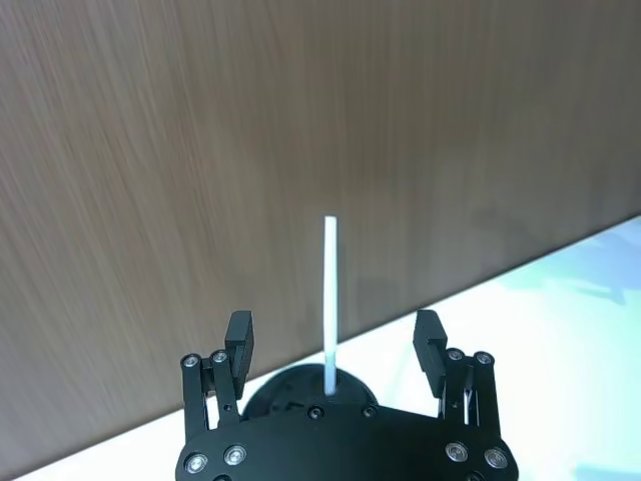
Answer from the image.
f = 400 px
How far is the spot at pixel x=371, y=428 to the spot at pixel x=269, y=194 in inches? Digits only.
9.7
Find the distance between the spot at pixel x=279, y=244 and the camera. Report lengths in inches. Digits only.
14.1
Depth estimate for the spot at pixel x=608, y=359, please. Report lengths in inches. Digits only.
15.5
